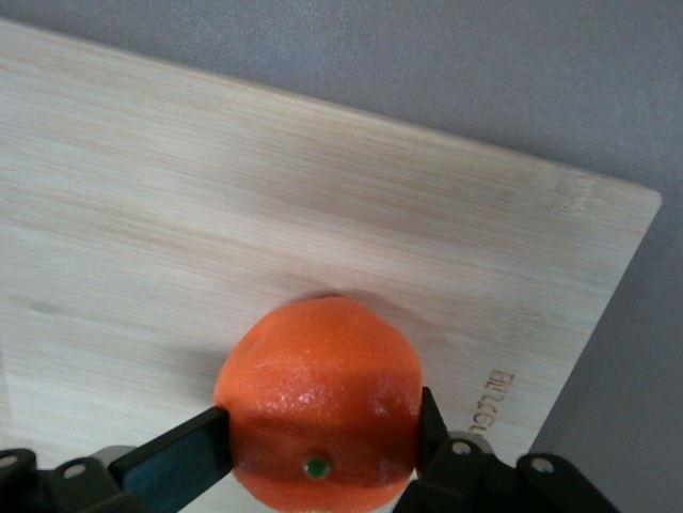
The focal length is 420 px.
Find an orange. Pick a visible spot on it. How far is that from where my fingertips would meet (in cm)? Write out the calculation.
Where the fingertips would meet: pixel (318, 417), depth ≈ 16.4 cm
Orange: pixel (318, 387), depth ≈ 12.2 cm
Forward = object depth - fingertip depth = 12.2 - 16.4 = -4.2 cm
Right of the fingertips ≈ 0.3 cm
Down from the fingertips ≈ -2.5 cm
Distance = √(forward² + right² + down²) = √((-4.2)² + 0.3² + (-2.5)²) = 4.9 cm
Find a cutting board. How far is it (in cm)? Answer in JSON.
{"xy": [178, 202], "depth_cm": 15.6}
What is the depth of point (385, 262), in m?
0.160
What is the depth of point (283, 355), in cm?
12.7
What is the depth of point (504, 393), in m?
0.179
